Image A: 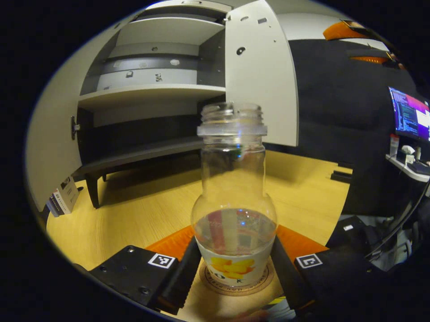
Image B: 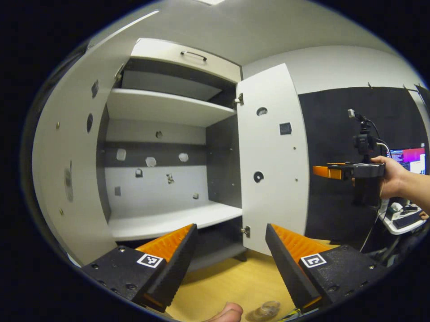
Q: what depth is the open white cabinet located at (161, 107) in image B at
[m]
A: 0.455
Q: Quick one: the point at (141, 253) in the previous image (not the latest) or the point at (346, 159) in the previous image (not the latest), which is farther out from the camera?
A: point at (346, 159) in the previous image (not the latest)
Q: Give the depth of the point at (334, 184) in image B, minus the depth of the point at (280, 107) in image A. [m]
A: 0.667
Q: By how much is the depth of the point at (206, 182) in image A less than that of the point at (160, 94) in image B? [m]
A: 0.284
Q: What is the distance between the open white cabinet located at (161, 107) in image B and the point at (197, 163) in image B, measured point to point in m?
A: 0.354
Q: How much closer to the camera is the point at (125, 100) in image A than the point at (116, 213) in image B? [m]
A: 0.083
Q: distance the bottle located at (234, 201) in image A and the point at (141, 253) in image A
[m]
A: 0.079
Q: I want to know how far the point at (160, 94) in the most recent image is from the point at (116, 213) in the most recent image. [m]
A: 0.538
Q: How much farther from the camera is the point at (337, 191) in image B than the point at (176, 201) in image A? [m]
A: 0.572
